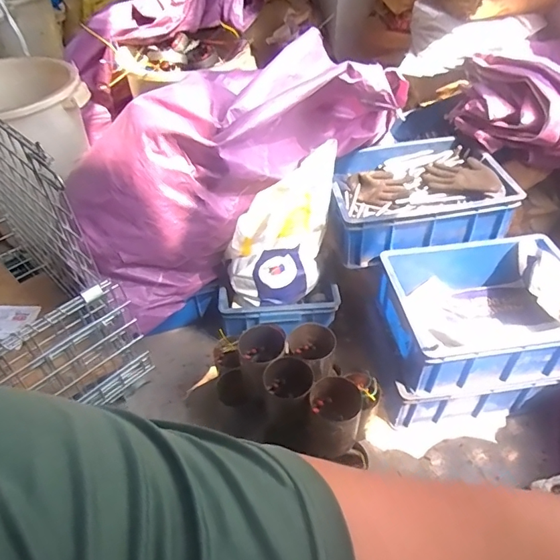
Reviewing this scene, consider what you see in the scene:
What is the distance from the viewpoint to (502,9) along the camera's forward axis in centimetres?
123.8

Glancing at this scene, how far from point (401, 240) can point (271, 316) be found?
34.9 cm

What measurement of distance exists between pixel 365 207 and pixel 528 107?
417 millimetres

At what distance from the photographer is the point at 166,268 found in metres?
1.03

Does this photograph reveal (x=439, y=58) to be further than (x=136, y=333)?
Yes

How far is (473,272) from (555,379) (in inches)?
11.64

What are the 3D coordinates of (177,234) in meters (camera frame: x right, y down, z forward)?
(-0.211, -0.093, 0.950)

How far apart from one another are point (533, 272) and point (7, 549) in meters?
1.10

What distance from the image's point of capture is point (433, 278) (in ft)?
3.51

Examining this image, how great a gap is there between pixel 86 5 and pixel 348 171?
6.314 ft

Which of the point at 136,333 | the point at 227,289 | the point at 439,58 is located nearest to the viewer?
the point at 136,333

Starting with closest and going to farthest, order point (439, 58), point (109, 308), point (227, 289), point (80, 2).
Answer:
point (109, 308), point (227, 289), point (439, 58), point (80, 2)

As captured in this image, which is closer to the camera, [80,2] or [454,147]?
[454,147]

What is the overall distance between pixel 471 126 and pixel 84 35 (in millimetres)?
1142

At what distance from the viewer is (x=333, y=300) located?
3.641 ft

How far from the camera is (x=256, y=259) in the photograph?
3.467ft

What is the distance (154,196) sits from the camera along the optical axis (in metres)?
0.89

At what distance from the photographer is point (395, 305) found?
100.3 cm

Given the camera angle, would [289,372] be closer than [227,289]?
Yes

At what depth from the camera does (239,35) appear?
1421mm

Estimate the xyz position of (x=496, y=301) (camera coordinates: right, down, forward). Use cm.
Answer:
(51.3, 5.2, 108.8)

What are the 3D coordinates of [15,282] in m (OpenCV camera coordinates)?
(-0.702, 0.006, 1.220)

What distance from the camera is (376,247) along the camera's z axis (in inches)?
40.43
